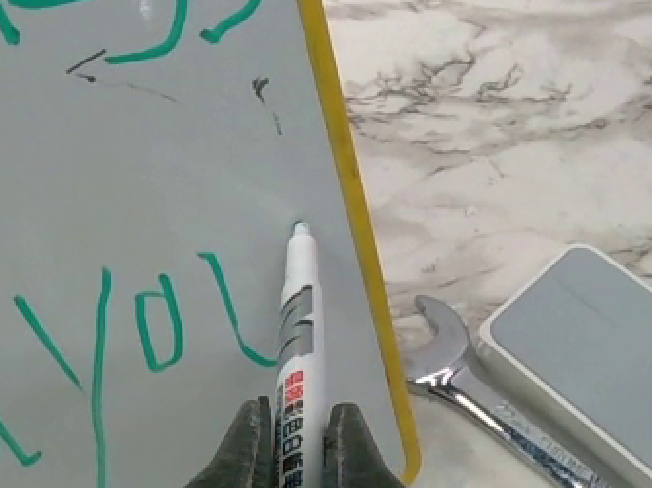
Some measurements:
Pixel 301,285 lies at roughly 18.1 centimeters from the camera.
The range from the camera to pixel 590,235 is 36.6 centimeters.
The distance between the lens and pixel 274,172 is 20.4 centimeters.
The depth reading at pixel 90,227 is 19.2 centimeters.
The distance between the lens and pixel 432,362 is 32.4 centimeters.
